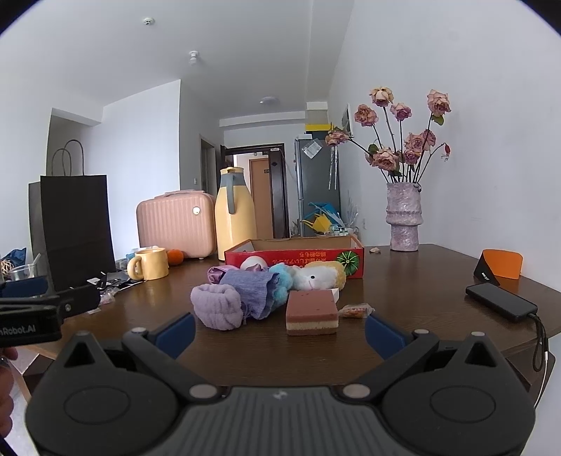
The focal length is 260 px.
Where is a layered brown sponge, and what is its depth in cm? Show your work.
Pixel: (311, 312)
Edge pixels: (286, 314), (337, 311)
Apparent span = √((337 - 286)² + (314 - 311)²) = 51 px
Real span ≈ 6.9 cm
Depth = focal length · real span / apparent span = 260 · 6.9 / 51 = 35.2 cm
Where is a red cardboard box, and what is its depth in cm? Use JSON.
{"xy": [298, 254], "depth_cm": 59.9}
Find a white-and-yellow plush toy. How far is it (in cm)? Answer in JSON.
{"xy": [316, 277], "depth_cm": 45.3}
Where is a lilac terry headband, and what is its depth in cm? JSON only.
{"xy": [217, 310], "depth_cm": 36.0}
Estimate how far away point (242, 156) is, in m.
5.33
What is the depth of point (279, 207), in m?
5.15
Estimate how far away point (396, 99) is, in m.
1.16
